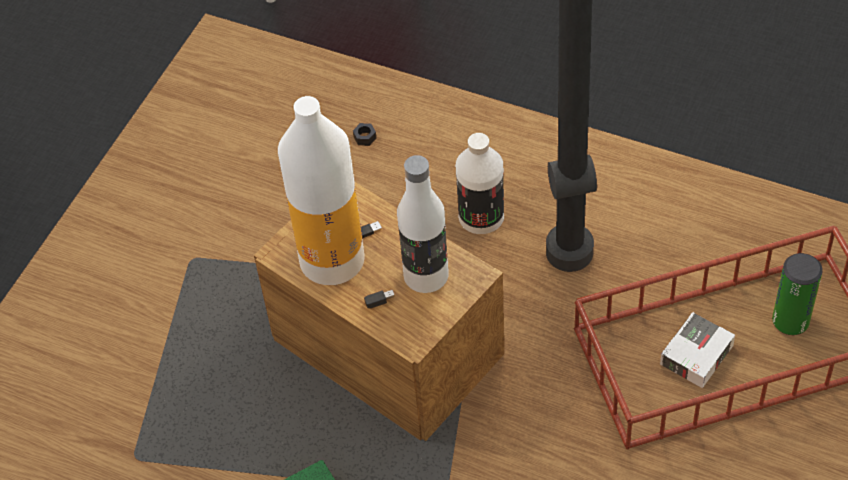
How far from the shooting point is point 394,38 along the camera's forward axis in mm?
3975

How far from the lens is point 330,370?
7.514 ft

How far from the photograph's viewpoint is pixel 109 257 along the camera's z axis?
96.91 inches

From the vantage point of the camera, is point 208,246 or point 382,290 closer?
point 382,290

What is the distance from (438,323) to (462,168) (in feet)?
1.054

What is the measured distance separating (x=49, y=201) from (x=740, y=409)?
1.999 meters

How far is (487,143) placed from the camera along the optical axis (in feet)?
7.631

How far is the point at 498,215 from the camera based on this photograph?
2.433 meters

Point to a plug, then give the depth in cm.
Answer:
[378, 298], 213.2 cm

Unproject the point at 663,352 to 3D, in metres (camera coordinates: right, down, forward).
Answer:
(0.335, 0.157, 2.276)

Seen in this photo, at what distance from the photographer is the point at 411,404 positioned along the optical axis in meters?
2.179

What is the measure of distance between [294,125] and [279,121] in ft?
2.130

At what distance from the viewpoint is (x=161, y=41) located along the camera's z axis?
401.0 centimetres

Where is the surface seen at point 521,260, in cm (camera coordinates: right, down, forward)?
(14.5, 3.0, 241.9)

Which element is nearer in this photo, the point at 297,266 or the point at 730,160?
the point at 297,266

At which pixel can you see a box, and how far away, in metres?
[697,350], 2.275 metres

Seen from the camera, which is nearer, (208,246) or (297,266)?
(297,266)

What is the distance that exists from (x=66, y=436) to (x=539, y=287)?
2.327 ft

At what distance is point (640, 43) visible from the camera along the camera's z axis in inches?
154.45
